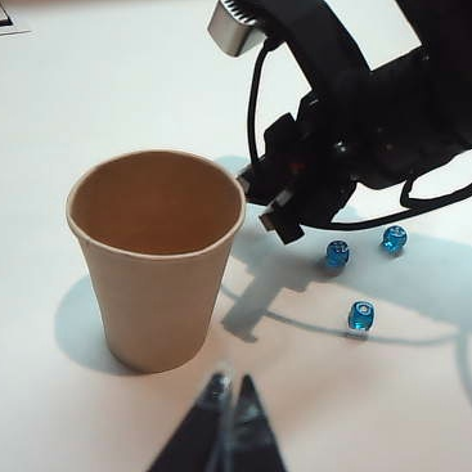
| TCP lateral offset to the cup | Left 61 millimetres |
| forward reach from the gripper tips to the cup | 186 millimetres |
